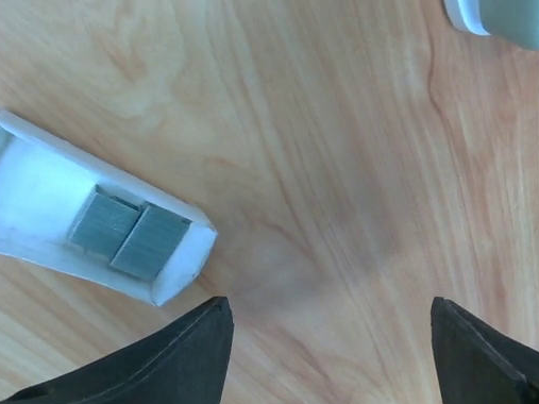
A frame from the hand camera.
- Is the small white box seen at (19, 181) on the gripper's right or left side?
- left
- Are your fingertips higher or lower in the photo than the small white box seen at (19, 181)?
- lower
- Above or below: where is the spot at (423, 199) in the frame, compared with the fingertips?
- above
